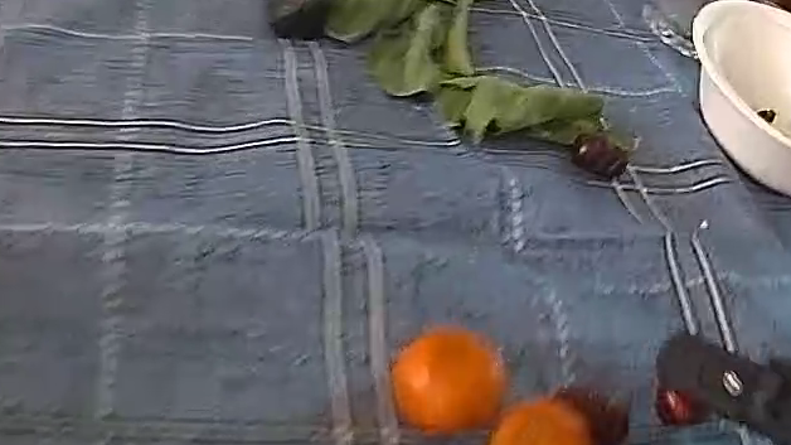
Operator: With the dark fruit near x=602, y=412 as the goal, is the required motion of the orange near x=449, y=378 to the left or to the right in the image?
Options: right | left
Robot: right
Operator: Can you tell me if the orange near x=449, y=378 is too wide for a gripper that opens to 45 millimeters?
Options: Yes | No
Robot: No
